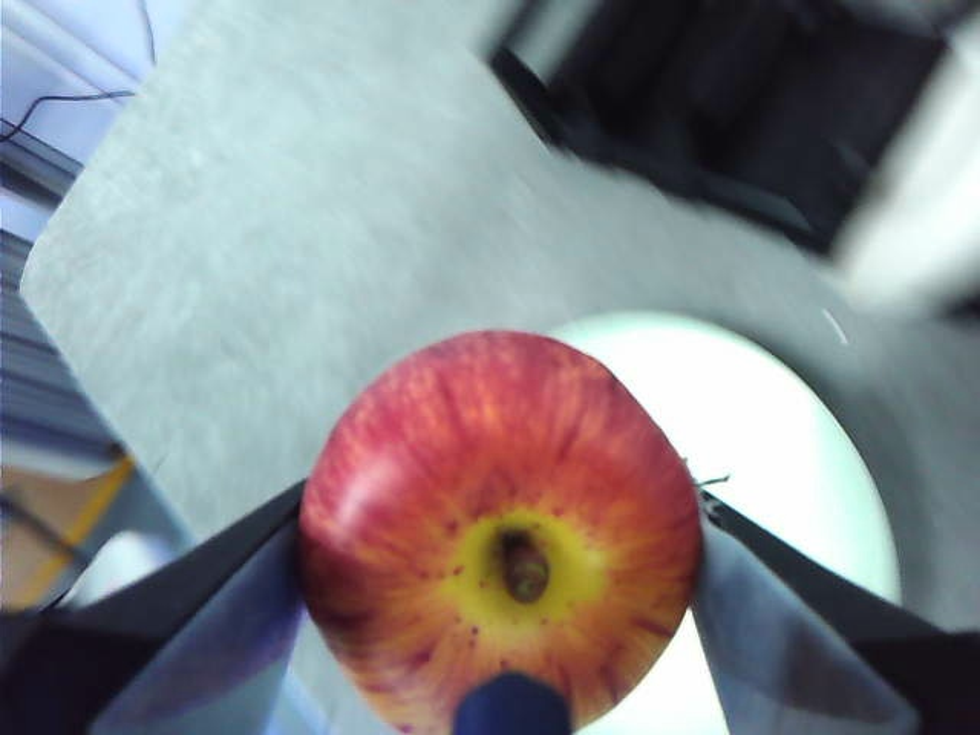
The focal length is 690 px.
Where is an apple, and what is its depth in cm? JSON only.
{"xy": [498, 512], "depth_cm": 9.9}
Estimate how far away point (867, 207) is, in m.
0.305
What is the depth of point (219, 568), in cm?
9.3
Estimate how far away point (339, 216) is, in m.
0.473
